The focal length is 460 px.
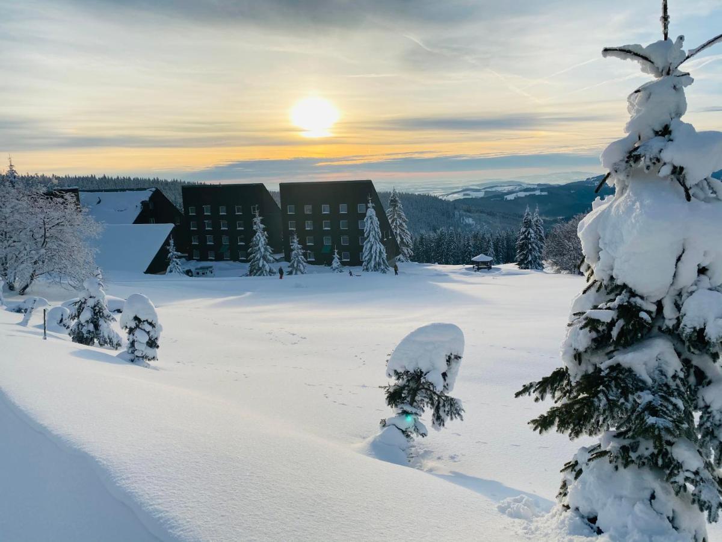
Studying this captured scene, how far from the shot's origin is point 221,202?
57.9 meters

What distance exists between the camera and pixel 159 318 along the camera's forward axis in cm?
2280

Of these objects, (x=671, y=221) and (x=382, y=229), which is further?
(x=382, y=229)

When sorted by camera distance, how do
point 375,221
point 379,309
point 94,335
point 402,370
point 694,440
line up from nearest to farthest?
point 694,440 → point 402,370 → point 94,335 → point 379,309 → point 375,221

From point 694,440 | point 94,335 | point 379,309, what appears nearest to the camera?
point 694,440

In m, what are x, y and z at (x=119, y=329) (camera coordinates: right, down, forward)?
(-10.65, 2.59, 20.09)

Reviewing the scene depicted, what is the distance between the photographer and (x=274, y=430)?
6.44 m

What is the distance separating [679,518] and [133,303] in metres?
13.8

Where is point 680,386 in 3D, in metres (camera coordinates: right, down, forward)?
(2.98, 1.07, 4.24)

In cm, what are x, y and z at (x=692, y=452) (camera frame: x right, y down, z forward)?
(278, 152, 382)

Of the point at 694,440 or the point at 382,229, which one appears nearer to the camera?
the point at 694,440

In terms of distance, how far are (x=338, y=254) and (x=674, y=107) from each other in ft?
172

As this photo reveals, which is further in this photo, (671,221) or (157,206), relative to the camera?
(157,206)

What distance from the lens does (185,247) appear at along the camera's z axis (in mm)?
59656

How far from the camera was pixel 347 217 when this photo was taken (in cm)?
5578

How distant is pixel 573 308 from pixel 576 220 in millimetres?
67175

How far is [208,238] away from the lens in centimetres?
5856

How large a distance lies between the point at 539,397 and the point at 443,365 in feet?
10.9

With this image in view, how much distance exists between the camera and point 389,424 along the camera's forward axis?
815 cm

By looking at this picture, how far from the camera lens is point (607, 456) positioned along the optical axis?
4422mm

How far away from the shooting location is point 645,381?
430 cm

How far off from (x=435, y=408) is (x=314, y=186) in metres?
49.5

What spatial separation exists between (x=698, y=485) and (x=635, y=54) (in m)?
4.11
